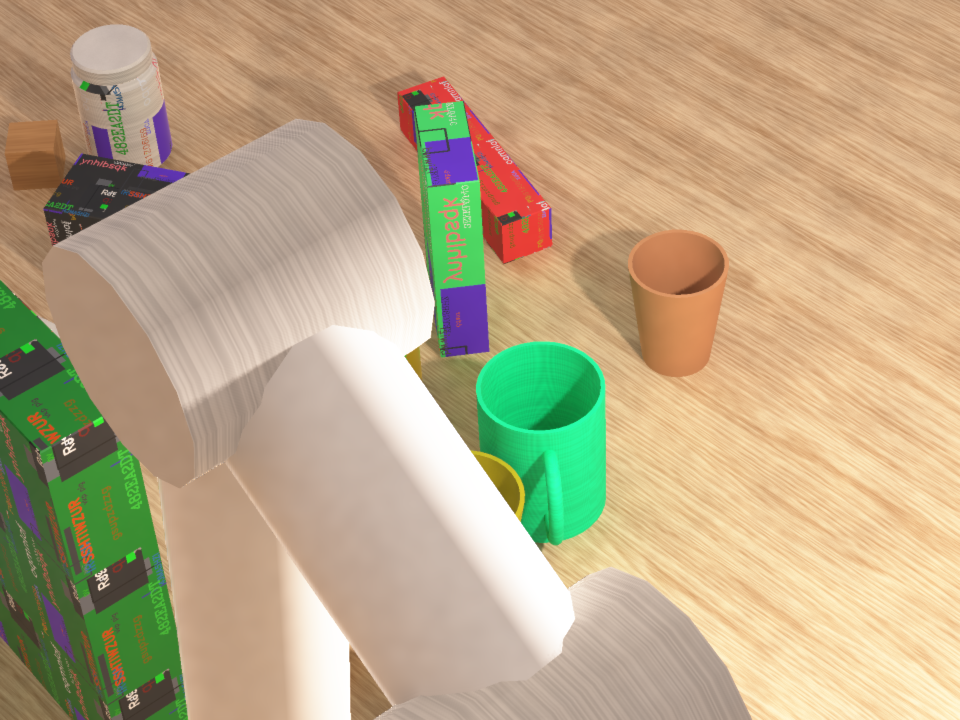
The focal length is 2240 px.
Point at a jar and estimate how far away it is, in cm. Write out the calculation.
Position in the image: (120, 95)
Edge pixels: (77, 105), (162, 90)
Size in pixels = √((162 - 77)² + (105 - 90)²) = 86 px
Actual size ≈ 6.6 cm
Depth = focal length · actual size / size in pixels = 2240 · 6.6 / 86 = 171.9 cm
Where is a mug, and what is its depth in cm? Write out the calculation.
Position in the image: (553, 456)
Edge pixels: (541, 341), (541, 542)
Size in pixels = 542 - 341 = 201 px
Actual size ≈ 13.4 cm
Depth = focal length · actual size / size in pixels = 2240 · 13.4 / 201 = 149.3 cm
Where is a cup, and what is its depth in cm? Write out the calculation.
Position in the image: (677, 318)
Edge pixels: (678, 230), (678, 376)
Size in pixels = 376 - 230 = 146 px
Actual size ≈ 10.4 cm
Depth = focal length · actual size / size in pixels = 2240 · 10.4 / 146 = 159.6 cm
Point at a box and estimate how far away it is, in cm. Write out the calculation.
Position in the image: (452, 227)
Edge pixels: (443, 103), (463, 354)
Size in pixels = √((463 - 443)² + (354 - 103)²) = 252 px
Actual size ≈ 18.4 cm
Depth = focal length · actual size / size in pixels = 2240 · 18.4 / 252 = 163.6 cm
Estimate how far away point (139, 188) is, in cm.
165.8
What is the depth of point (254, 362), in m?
0.777
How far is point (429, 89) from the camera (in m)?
1.786
